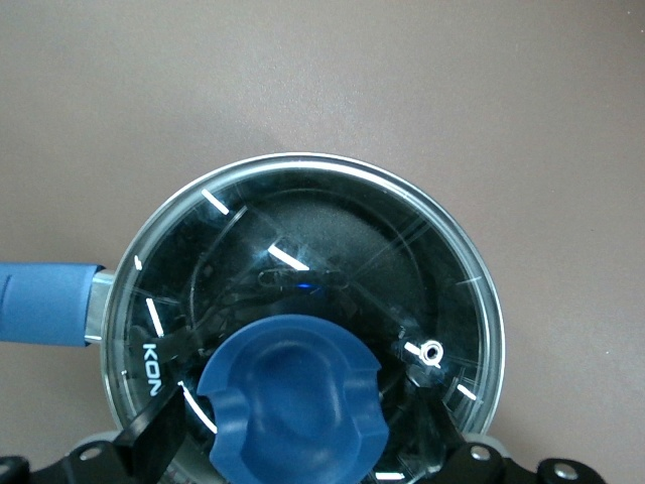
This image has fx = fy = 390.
[INFO] camera-nearest of pixel (452, 311) and pixel (247, 142): Pixel (452, 311)
[INFO] pixel (155, 284) camera depth: 17.4 cm
[INFO] pixel (167, 66) camera depth: 23.9 cm
[INFO] measured depth of pixel (45, 72): 23.9 cm
[INFO] pixel (220, 40) depth: 23.8 cm
[INFO] pixel (424, 71) depth (from camera): 23.9 cm
[INFO] distance between pixel (45, 72) and pixel (155, 284): 17.1 cm
